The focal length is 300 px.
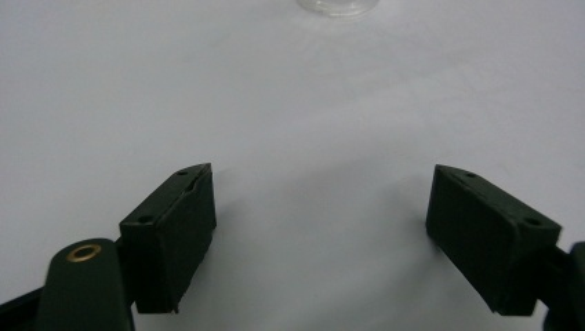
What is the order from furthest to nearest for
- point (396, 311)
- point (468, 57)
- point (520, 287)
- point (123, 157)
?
point (468, 57)
point (123, 157)
point (396, 311)
point (520, 287)

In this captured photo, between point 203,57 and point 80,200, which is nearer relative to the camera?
point 80,200

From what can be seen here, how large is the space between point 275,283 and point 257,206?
28 millimetres

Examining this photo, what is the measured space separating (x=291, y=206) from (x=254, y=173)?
0.020 metres

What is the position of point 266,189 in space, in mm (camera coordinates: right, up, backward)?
(-10, -9, -115)

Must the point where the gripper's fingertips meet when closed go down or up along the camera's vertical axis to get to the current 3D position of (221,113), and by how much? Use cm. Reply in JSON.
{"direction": "up", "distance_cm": 3.1}

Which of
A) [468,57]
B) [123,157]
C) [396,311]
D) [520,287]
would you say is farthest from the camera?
[468,57]

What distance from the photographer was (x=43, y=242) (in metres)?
0.106

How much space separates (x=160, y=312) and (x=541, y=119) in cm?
16.1

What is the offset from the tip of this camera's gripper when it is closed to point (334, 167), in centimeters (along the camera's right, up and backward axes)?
(0.7, 0.7, -0.6)

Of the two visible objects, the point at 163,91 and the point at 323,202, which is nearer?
the point at 323,202

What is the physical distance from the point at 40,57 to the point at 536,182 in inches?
9.28

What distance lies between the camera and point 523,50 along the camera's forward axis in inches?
5.93

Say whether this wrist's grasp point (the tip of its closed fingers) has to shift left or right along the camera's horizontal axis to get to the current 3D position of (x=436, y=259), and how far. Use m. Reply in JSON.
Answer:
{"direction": "right", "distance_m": 0.039}

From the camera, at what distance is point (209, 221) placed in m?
0.092

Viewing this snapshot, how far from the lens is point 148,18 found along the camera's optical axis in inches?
6.59

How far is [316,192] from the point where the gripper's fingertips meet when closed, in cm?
0.3

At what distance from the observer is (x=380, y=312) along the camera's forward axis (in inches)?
3.69

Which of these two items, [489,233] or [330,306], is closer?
[489,233]

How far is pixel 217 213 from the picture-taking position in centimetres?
11.1

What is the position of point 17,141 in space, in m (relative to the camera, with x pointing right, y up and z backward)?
(-0.118, 0.011, -0.128)

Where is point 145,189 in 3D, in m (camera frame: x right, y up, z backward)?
(-0.057, -0.009, -0.116)

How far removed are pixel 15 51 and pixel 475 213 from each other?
0.218 metres

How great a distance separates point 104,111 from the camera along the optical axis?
0.135 m

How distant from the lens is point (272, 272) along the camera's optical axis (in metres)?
0.100

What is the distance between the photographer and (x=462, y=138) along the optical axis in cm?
12.5
